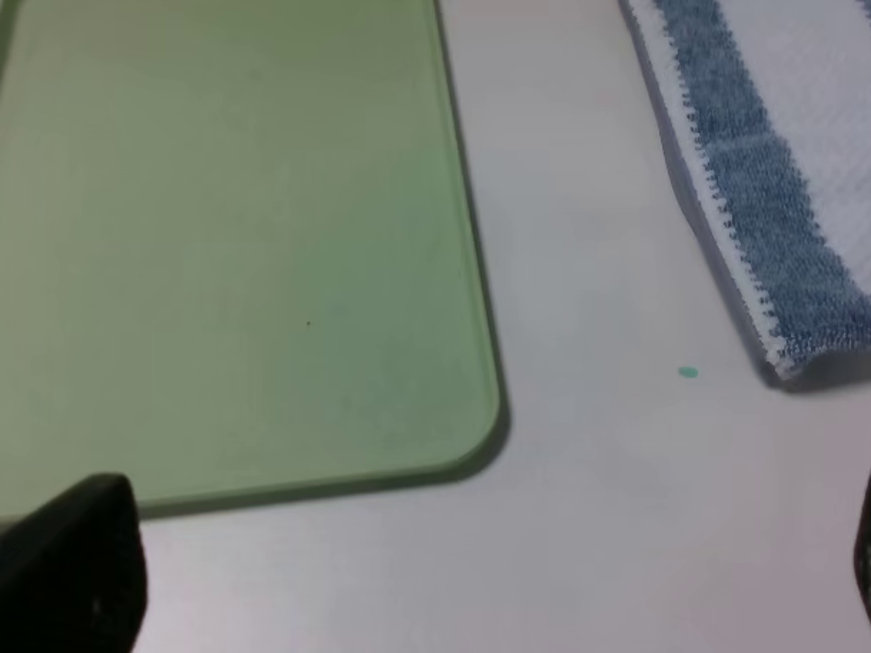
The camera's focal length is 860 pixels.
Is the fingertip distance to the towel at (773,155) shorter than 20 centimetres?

No.

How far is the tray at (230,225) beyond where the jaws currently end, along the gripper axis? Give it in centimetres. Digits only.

32.6

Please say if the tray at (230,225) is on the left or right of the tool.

left

